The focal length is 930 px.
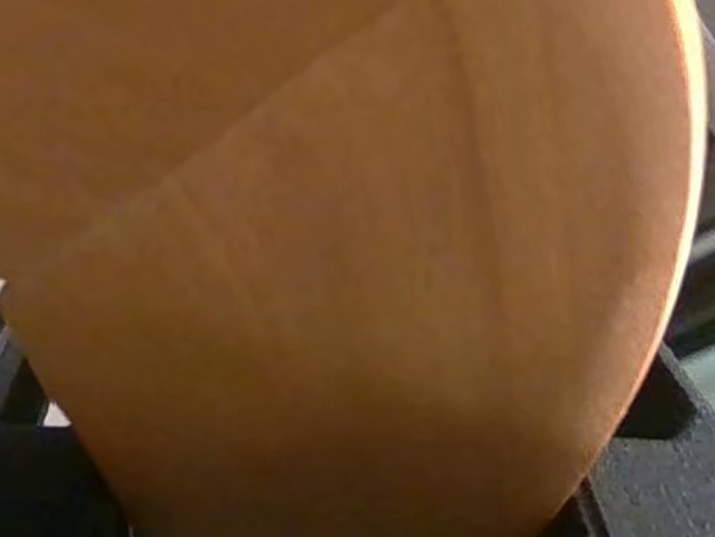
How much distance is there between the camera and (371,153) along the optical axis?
0.07m

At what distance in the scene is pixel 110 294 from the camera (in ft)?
0.25

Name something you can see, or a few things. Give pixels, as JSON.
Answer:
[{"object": "wooden hanger", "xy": [190, 96]}]

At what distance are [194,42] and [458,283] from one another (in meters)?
0.03

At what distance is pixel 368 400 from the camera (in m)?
0.08

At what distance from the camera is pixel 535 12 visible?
0.210 feet

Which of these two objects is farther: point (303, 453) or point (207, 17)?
point (303, 453)

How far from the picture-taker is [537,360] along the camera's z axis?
0.256 ft

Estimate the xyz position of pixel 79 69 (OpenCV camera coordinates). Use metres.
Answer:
(-0.020, -0.015, 0.066)

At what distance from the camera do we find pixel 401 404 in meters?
0.08

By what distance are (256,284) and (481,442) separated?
24mm

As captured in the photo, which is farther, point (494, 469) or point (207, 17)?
point (494, 469)

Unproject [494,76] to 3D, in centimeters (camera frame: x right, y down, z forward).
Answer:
(0.9, -1.3, 6.6)

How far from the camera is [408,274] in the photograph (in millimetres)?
74

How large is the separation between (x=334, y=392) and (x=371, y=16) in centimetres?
3.2

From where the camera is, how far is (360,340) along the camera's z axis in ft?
0.25
